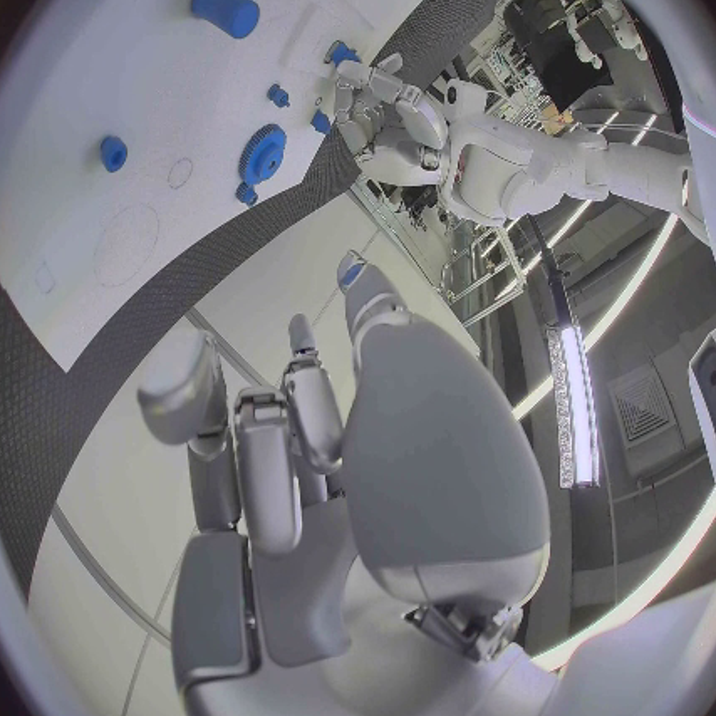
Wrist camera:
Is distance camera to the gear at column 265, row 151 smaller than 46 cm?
yes
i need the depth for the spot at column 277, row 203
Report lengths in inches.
14.5 in
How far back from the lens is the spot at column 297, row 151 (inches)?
10.9 in
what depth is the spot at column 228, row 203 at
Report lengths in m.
0.229 m
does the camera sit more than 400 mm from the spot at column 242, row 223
no
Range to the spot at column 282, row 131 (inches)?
7.8 in
